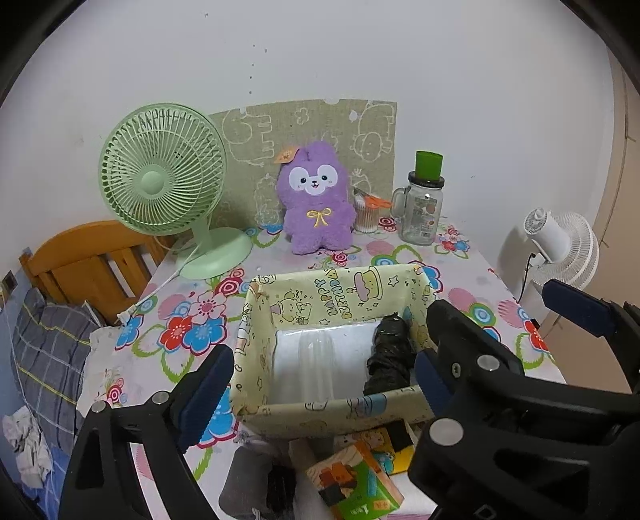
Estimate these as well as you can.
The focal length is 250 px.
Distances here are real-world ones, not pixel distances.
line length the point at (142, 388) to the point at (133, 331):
12.6 cm
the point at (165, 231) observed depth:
33.8 cm
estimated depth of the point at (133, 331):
32.8 cm
